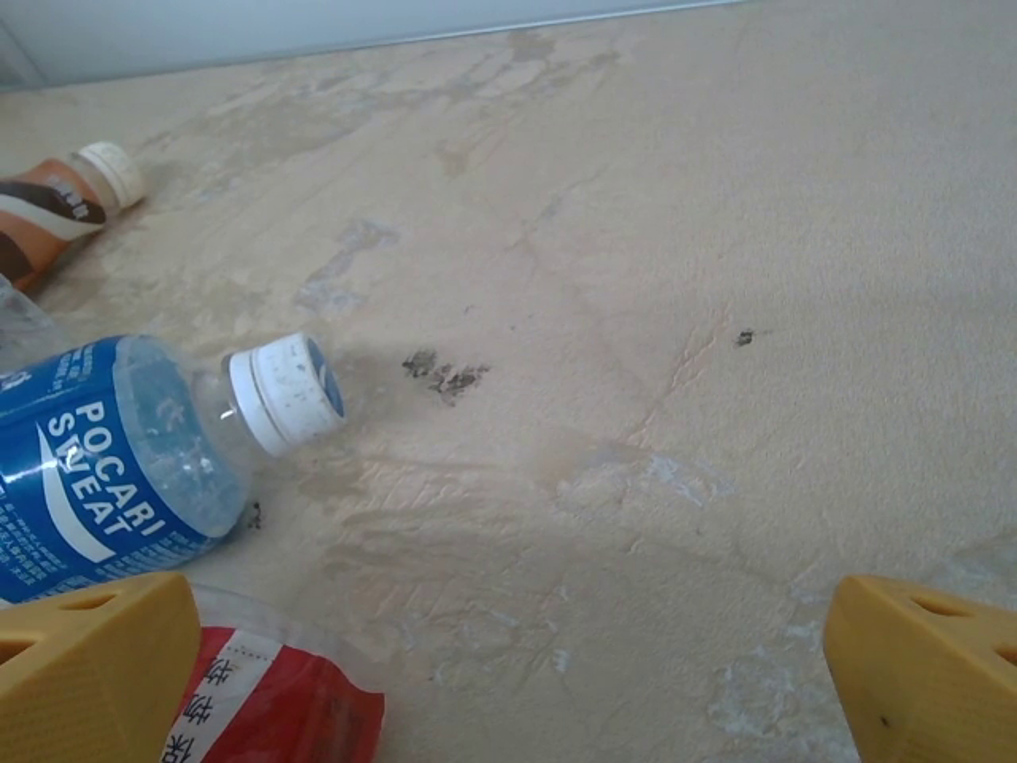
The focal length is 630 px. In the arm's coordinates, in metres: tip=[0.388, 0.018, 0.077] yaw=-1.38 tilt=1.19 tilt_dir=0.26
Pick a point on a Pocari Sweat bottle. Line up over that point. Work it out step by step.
Pocari Sweat bottle: at (112, 461)
Spot straight below the gripper: (557, 710)
Offset right in the image ≈ -0.095 m
Offset up in the image ≈ 0.043 m
Image right, in the arm's axes = (cos(yaw), sin(yaw)) = (cos(-1.38), sin(-1.38)) = (0.190, -0.982)
Image up, in the arm's axes = (-sin(yaw), cos(yaw)) = (0.982, 0.190)
Move = offset right × image right + offset up × image up = -0.095 × (0.190, -0.982) + 0.043 × (0.982, 0.190) = (0.024, 0.101) m
Goal = tip + move = (0.388, 0.018) + (0.024, 0.101) = (0.412, 0.119) m
Length of the move = √(0.024² + 0.101²) = 0.104 m
Lined up to begin with (within 0.02 m)? 0.104 ≥ 0.02, so no
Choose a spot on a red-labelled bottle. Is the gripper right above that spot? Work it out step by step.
Red-labelled bottle: at (272, 700)
Spot straight below the gripper: (557, 710)
Offset right in the image ≈ -0.042 m
Offset up in the image ≈ -0.008 m
Image right, in the arm's axes = (cos(yaw), sin(yaw)) = (cos(-1.38), sin(-1.38)) = (0.190, -0.982)
Image up, in the arm's axes = (-sin(yaw), cos(yaw)) = (0.982, 0.190)
Move = offset right × image right + offset up × image up = -0.042 × (0.190, -0.982) + (-0.008) × (0.982, 0.190) = (-0.016, 0.040) m
Goal = tip + move = (0.388, 0.018) + (-0.016, 0.040) = (0.372, 0.058) m
Length of the move = √((-0.016)² + 0.040²) = 0.043 m
Lined up (within 0.02 m)? 0.043 ≥ 0.02, so no
